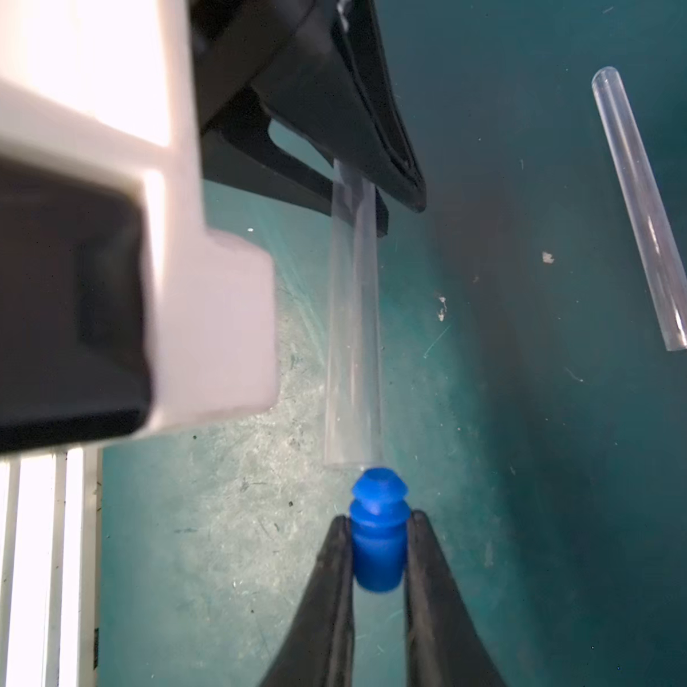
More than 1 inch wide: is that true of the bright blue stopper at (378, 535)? no
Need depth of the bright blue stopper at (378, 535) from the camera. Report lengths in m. around 0.086 meters
